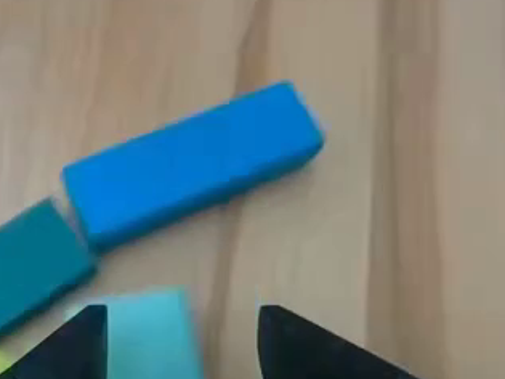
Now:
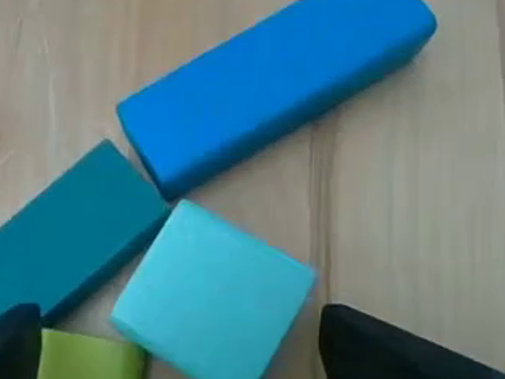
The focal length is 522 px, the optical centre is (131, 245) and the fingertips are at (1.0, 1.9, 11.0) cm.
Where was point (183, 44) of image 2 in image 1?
[127, 120]
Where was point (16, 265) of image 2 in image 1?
out of view
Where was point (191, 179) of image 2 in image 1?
[118, 238]
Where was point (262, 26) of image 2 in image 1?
[191, 122]
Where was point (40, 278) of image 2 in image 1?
out of view
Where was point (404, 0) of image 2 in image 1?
[300, 121]
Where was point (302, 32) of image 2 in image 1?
[220, 132]
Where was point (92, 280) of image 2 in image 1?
[25, 314]
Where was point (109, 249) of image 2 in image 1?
[41, 291]
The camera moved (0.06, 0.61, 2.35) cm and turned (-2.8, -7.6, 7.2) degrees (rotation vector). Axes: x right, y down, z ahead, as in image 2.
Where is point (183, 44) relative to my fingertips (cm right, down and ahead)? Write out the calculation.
In image 1: (127, 120)
Lens distortion: small
With the camera's turn undone = (127, 120) rotated by (2.8, 7.6, -7.2) degrees = (179, 89)
Shift in y = 89 - 44 = 45 px
Pixels from centre = 89 - 245 = -156 px
Depth = (focal length · move down - pixels from centre · move ahead) / shift = (522 · 0.61 - (-156) · 2.35) / 45 = (318.42 - (-366.6)) / 45 = 685.02 / 45 = 15.2 cm
Right of the camera = (x - centre x) · depth / focal length = (183 - 131) · 15.2 / 522 = 1.5 cm
Down from the camera = (y - centre y) · depth / focal length = (44 - 245) · 15.2 / 522 = -5.9 cm
Offset = (right, down, depth) - fingertips = (1.5, -5.9, 15.2) - (1.0, 1.9, 11.0) = (0.5, -7.8, 4.2) cm
Between the fingers? no
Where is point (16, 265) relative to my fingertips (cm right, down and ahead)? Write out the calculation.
In image 1: out of view, so can't triangulate
Estimated depth ≈ 12.2 cm
Right of the camera = (x - centre x) · depth / focal length = (16 - 131) · 12.2 / 522 = -2.7 cm
Down from the camera = (y - centre y) · depth / focal length = (265 - 245) · 12.2 / 522 = 0.5 cm
Offset = (right, down, depth) - fingertips = (-2.7, 0.5, 12.2) - (1.0, 1.9, 11.0) = (-3.7, -1.4, 1.2) cm
Between the fingers? no
